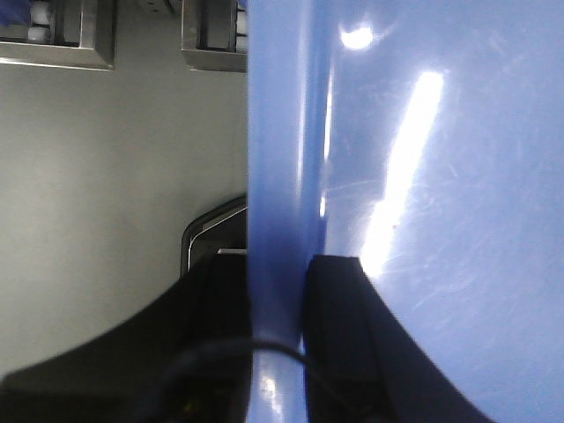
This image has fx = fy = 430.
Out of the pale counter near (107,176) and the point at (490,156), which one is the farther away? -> the pale counter near (107,176)
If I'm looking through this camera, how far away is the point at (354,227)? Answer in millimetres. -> 153 mm
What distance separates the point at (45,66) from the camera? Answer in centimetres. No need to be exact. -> 113 cm
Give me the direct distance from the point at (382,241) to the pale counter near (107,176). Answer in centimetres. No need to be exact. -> 89 cm
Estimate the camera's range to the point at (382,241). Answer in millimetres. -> 155 mm
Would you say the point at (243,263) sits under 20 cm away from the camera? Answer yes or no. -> yes
